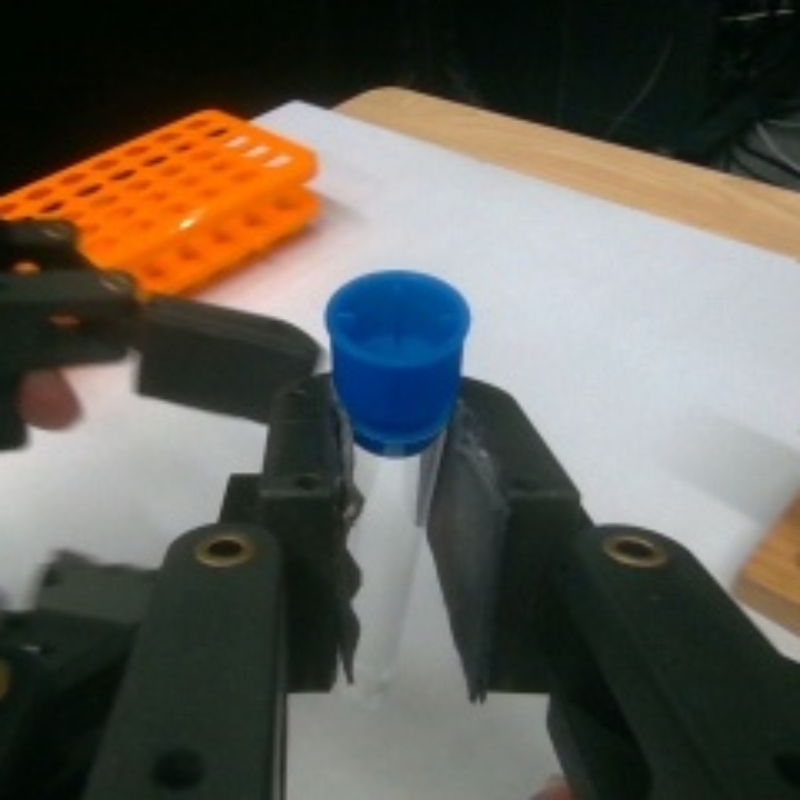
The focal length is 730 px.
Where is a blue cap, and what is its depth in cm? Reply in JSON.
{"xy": [398, 311], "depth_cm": 7.1}
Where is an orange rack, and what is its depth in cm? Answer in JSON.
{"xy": [191, 195], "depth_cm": 39.6}
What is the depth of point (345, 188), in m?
0.476
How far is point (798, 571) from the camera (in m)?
0.220
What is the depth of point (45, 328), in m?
0.152
